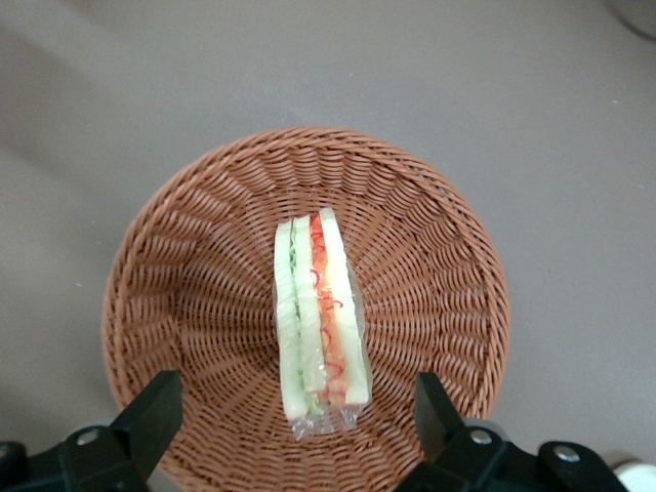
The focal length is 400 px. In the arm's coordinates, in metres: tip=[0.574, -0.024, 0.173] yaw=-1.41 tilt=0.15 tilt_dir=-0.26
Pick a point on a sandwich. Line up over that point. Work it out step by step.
Sandwich: at (319, 319)
Where the gripper would land: (302, 338)
Gap right in the picture ≈ 0.011 m
Gap up in the picture ≈ 0.009 m
Picture right, in the arm's axes = (cos(yaw), sin(yaw)) = (cos(-1.41), sin(-1.41)) = (0.160, -0.987)
Picture up, in the arm's axes = (-sin(yaw), cos(yaw)) = (0.987, 0.160)
Move = gap right * picture right + gap up * picture up = 0.011 * (0.160, -0.987) + 0.009 * (0.987, 0.160) = (0.011, -0.009) m
New position = tip + move = (0.574, -0.024) + (0.011, -0.009) = (0.585, -0.033) m
Distance to move = sqrt(0.011^2 + (-0.009)^2) = 0.014 m
Lined up before the move (within 0.02 m)? 0.014 < 0.02, so yes
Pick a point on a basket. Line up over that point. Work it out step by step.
Basket: at (186, 267)
Where the gripper would land: (302, 338)
Gap right in the picture ≈ -0.093 m
Gap up in the picture ≈ 0.036 m
Picture right, in the arm's axes = (cos(yaw), sin(yaw)) = (cos(-1.41), sin(-1.41)) = (0.160, -0.987)
Picture up, in the arm's axes = (-sin(yaw), cos(yaw)) = (0.987, 0.160)
Move = gap right * picture right + gap up * picture up = -0.093 * (0.160, -0.987) + 0.036 * (0.987, 0.160) = (0.021, 0.098) m
New position = tip + move = (0.574, -0.024) + (0.021, 0.098) = (0.595, 0.074) m
Distance to move = sqrt(0.021^2 + 0.098^2) = 0.100 m
Lined up before the move (within 0.02 m)? 0.100 >= 0.02, so no
